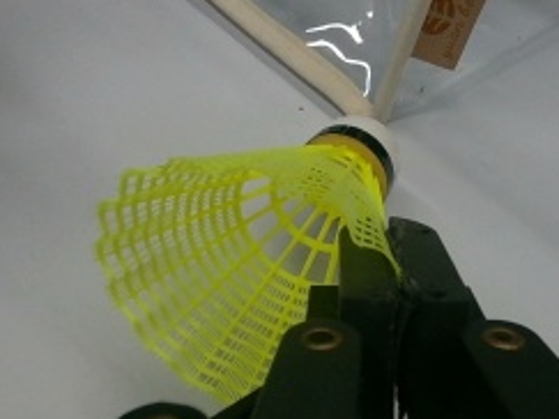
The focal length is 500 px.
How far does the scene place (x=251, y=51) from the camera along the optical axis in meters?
0.21

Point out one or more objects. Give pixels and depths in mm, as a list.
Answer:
- brown label (454,1): 157 mm
- cork (355,141): 112 mm

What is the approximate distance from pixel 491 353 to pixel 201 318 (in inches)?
2.28

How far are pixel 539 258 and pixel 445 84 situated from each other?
8.4cm

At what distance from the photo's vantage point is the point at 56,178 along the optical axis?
17.1 cm

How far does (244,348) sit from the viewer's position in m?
0.10

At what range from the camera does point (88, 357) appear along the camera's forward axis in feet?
0.44

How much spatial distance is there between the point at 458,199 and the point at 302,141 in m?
0.06

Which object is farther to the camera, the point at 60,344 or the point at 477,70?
the point at 477,70

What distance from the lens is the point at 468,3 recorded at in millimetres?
156

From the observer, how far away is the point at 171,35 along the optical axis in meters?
0.22

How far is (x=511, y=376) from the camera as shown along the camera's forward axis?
0.188 feet

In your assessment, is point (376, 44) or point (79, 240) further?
point (376, 44)

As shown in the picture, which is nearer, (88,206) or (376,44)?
(88,206)

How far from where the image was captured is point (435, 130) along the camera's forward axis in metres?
0.18

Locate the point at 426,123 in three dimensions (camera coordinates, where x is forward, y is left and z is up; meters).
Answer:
(0.184, -0.056, 0.032)

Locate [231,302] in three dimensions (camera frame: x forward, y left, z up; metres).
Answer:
(0.103, 0.009, -0.019)
